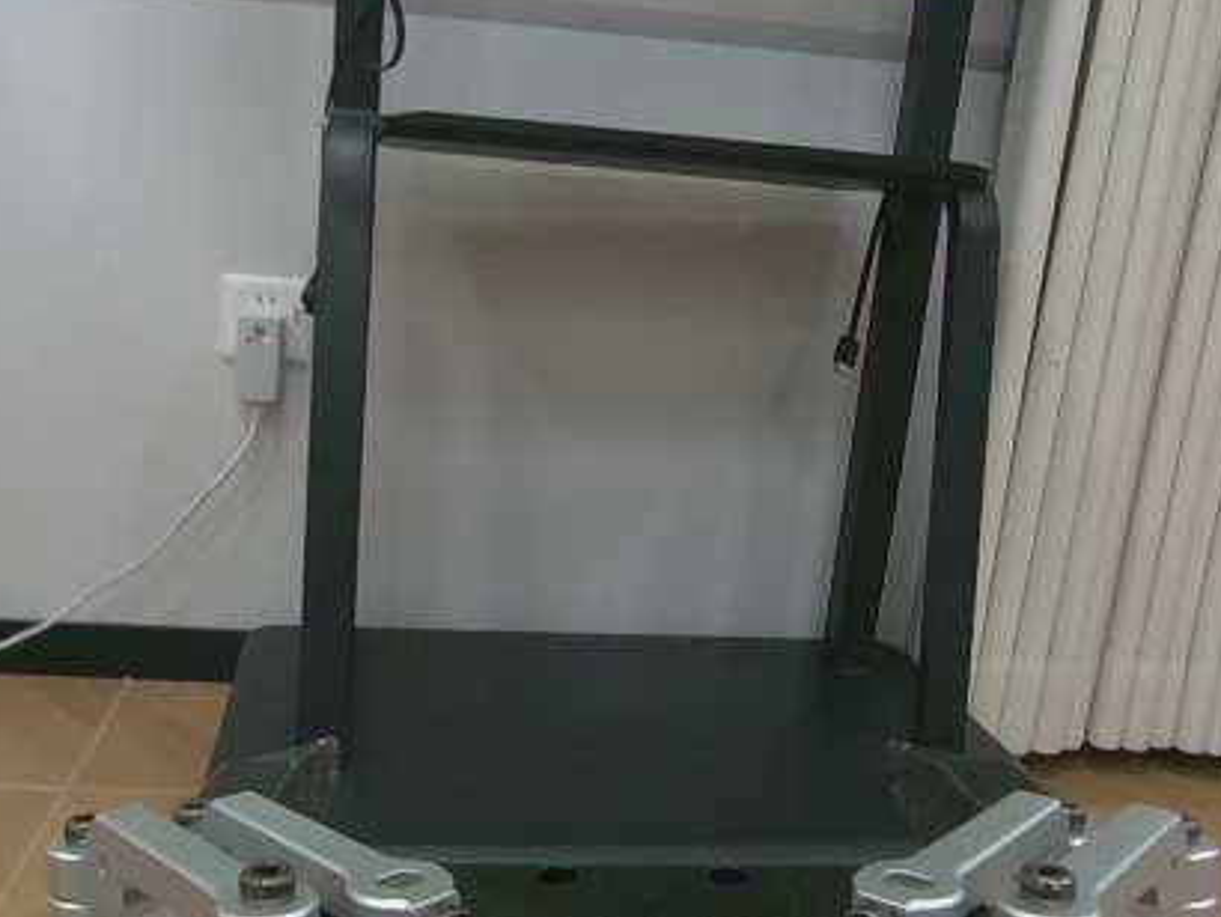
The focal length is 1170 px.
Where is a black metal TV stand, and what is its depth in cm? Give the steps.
Pixel: (746, 742)
Edges: (317, 313), (993, 317)
Apparent size = sqrt((993 - 317)**2 + (317 - 313)**2) = 676 px
True size ~ 55.8 cm
Depth = focal length * true size / apparent size = 1170 * 55.8 / 676 = 96.6 cm
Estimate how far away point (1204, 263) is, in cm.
110.3
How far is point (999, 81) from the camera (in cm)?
118.2
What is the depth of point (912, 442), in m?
1.238
